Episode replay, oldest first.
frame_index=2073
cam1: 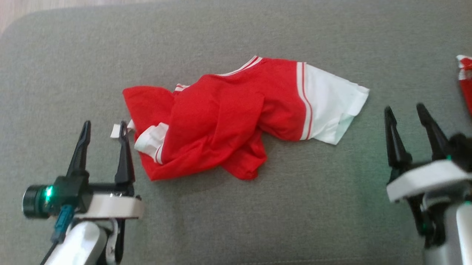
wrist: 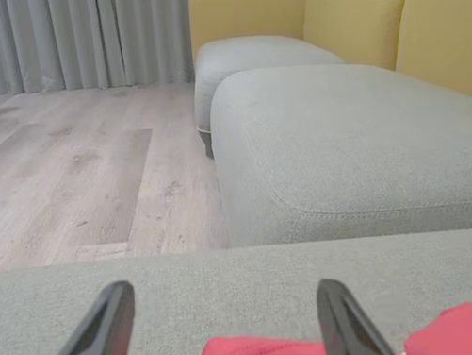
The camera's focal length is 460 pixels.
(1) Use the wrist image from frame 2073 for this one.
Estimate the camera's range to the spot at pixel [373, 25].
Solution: 5.7 ft
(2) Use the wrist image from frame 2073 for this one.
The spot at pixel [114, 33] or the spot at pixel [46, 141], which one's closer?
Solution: The spot at pixel [46, 141]
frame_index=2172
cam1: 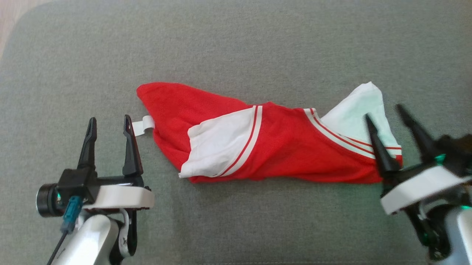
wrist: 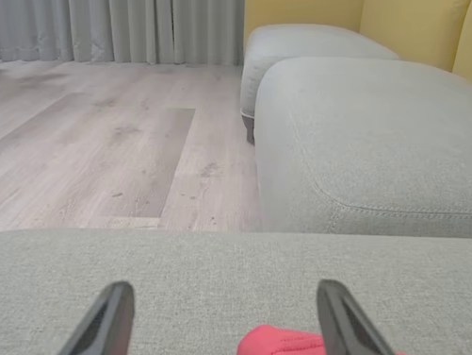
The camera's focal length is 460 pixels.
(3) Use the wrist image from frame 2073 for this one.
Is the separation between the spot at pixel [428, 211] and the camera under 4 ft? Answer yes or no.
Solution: Yes
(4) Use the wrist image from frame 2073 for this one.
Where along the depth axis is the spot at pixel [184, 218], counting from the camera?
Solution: 4.4 ft
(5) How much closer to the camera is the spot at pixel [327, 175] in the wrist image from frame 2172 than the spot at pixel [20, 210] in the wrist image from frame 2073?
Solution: 2.7 ft
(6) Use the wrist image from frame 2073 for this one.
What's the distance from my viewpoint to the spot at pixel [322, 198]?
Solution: 1.9 ft
